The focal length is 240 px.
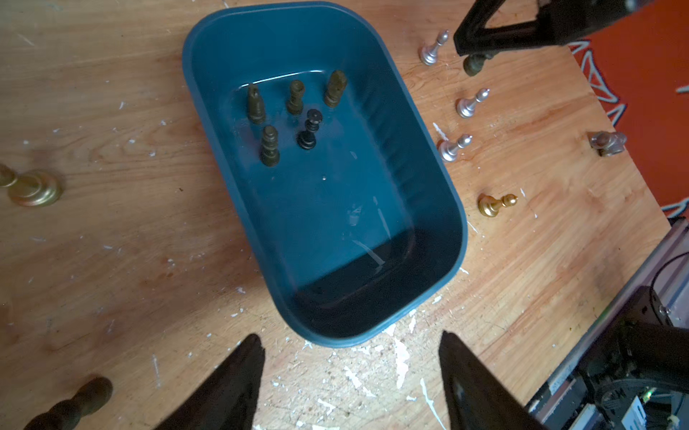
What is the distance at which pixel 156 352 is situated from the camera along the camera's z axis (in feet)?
0.571

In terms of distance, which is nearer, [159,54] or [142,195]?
[142,195]

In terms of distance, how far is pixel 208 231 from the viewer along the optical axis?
0.201 m

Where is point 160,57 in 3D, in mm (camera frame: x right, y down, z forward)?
(-171, -129, 220)

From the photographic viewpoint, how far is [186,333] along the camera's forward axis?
0.182 metres

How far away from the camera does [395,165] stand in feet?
0.820

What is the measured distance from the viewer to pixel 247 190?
0.703ft

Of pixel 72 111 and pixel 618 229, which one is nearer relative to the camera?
pixel 72 111

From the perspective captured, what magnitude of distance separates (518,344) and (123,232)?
1.287ft

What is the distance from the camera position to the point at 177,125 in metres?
0.211

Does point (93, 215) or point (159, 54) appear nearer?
point (93, 215)

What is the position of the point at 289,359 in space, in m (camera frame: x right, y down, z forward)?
(-0.048, 0.117, 0.198)

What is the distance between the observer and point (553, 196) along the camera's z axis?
1.122 ft

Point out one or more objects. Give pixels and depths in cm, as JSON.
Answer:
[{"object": "box", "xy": [336, 223], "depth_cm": 23.3}, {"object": "gold pawn", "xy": [495, 204], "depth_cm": 28.3}]

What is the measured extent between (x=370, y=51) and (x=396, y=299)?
0.205 m

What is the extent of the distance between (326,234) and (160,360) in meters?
0.151

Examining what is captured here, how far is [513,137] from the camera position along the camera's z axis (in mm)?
343

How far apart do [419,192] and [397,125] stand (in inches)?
2.52
